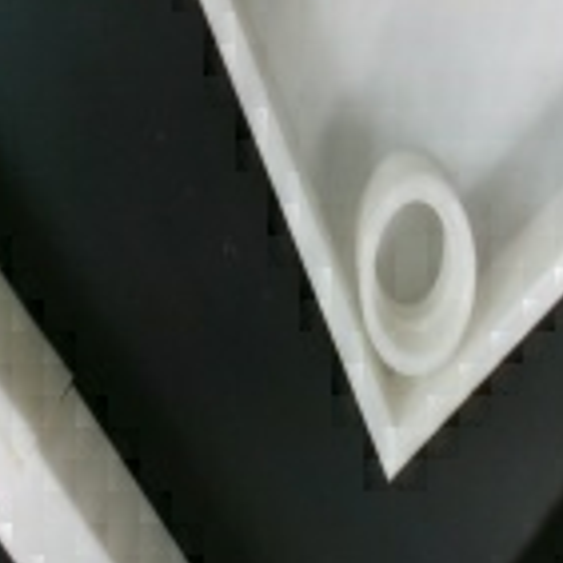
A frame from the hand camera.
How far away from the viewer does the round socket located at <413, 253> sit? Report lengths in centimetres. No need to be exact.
Approximately 20 centimetres
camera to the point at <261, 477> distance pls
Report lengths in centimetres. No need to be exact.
Approximately 21 centimetres
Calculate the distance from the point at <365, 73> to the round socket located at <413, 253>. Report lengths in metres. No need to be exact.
Approximately 0.04 metres
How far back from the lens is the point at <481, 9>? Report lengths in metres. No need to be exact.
Approximately 0.19 metres
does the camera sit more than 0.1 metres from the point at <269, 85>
Yes
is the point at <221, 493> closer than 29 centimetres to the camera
Yes
